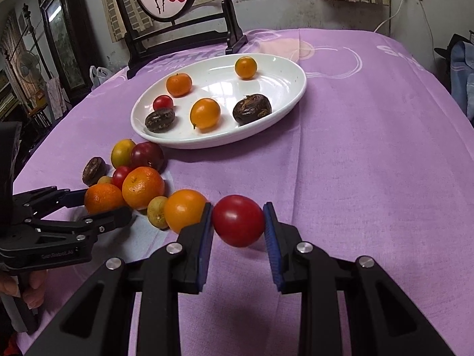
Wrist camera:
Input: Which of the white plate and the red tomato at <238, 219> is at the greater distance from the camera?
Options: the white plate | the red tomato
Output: the white plate
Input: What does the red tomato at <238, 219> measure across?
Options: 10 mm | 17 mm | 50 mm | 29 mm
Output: 29 mm
